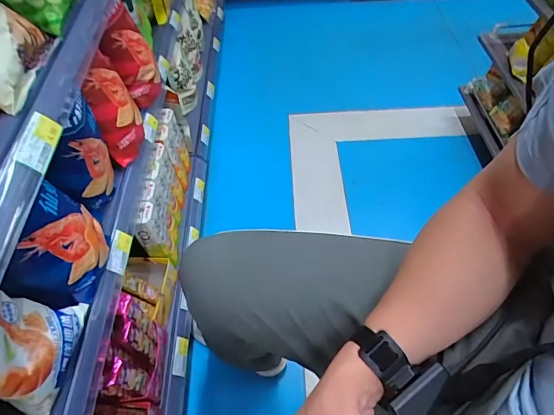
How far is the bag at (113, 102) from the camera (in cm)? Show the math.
Endpoints: (93, 59), (136, 157)
Physical size ≈ 21.0 cm
Size in pixels = sqrt((136 - 93)^2 + (157 - 59)^2) = 107 px
Focal length ≈ 380 px
Depth = focal length * physical size / size in pixels = 380 * 21.0 / 107 = 74.6 cm
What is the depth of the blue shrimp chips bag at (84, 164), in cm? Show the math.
Endpoints: (79, 92), (100, 220)
Physical size ≈ 22.3 cm
Size in pixels = sqrt((100 - 79)^2 + (220 - 92)^2) = 130 px
Depth = focal length * physical size / size in pixels = 380 * 22.3 / 130 = 65.2 cm
